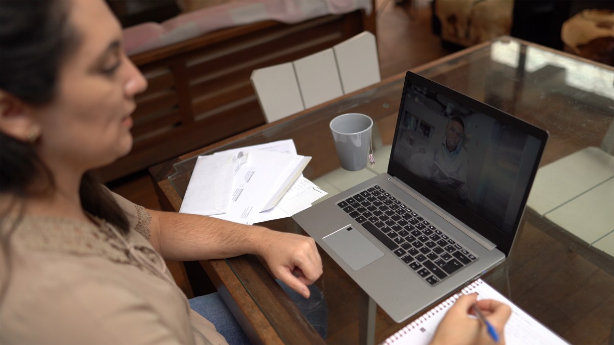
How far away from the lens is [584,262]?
2.77ft

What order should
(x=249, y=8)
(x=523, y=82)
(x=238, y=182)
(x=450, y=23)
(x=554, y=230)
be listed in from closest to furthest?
(x=554, y=230) < (x=238, y=182) < (x=523, y=82) < (x=249, y=8) < (x=450, y=23)

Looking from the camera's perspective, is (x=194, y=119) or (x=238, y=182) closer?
(x=238, y=182)

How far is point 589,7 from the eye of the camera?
264 cm

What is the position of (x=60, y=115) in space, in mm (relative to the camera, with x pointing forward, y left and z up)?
(561, 292, 68)

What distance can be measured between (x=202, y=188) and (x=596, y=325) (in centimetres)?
84

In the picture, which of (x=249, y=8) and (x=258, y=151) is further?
(x=249, y=8)

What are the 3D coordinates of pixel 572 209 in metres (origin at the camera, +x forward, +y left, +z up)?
(0.97, -0.54, -0.08)

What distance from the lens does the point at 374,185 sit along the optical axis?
1050mm

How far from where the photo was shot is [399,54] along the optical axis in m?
3.56

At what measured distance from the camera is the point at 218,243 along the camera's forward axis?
94 cm

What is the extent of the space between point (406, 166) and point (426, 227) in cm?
17

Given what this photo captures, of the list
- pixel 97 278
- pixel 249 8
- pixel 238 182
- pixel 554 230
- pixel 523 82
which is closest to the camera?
pixel 97 278

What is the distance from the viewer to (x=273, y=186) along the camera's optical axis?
111cm

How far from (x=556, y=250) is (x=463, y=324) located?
32 cm

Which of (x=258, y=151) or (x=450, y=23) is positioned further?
(x=450, y=23)

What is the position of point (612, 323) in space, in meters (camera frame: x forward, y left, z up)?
(0.73, -0.47, -0.24)

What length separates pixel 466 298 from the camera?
0.70 metres

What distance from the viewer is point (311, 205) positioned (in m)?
1.05

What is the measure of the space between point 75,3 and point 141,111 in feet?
6.17

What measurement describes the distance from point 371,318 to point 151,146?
193 centimetres

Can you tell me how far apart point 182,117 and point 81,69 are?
196cm

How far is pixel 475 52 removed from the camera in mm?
1692
